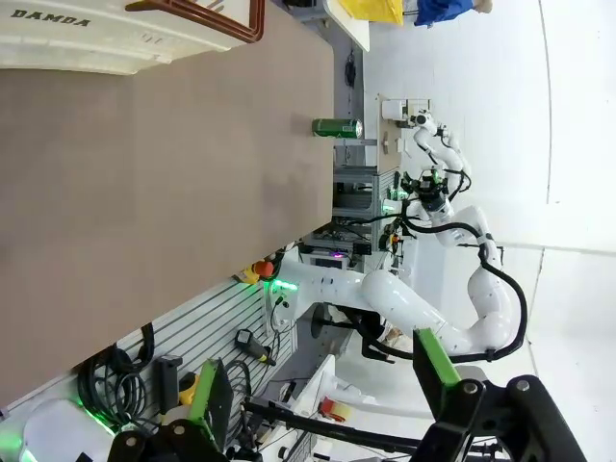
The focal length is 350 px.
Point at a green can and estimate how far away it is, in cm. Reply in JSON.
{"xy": [337, 128], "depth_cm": 92.5}
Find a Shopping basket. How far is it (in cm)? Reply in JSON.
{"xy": [116, 33], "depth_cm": 22.6}
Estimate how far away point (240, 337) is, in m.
0.97
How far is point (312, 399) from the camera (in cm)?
133.6
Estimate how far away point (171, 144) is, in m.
0.47
